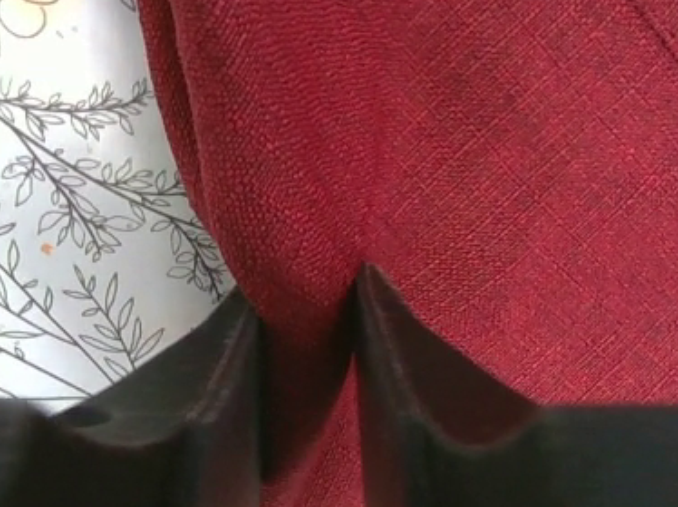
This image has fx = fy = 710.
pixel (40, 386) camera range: 157 millimetres
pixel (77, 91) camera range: 131 millimetres
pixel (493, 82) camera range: 138 millimetres
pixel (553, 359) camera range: 167 millimetres
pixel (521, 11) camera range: 133 millimetres
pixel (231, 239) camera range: 122 millimetres
